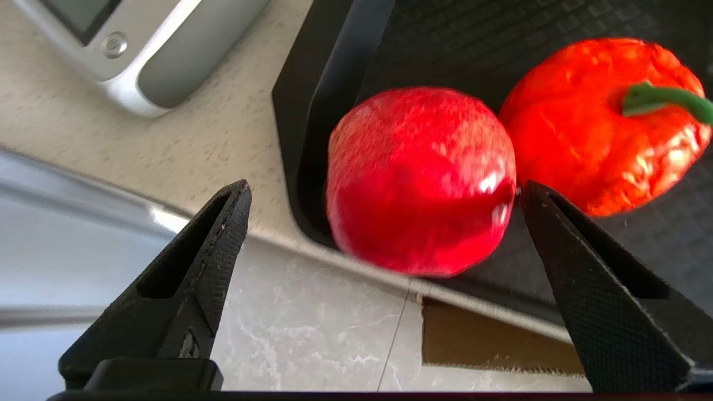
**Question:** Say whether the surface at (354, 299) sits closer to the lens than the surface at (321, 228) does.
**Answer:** no

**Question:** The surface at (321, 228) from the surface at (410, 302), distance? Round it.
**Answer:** about 33 in

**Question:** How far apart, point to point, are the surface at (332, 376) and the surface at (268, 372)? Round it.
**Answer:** about 7 in

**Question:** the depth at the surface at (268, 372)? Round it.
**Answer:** about 39 in

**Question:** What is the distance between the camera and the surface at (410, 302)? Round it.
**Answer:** about 40 in

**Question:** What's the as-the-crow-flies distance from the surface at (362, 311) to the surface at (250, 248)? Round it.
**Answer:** about 15 in

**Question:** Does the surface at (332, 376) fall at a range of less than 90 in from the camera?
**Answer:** yes

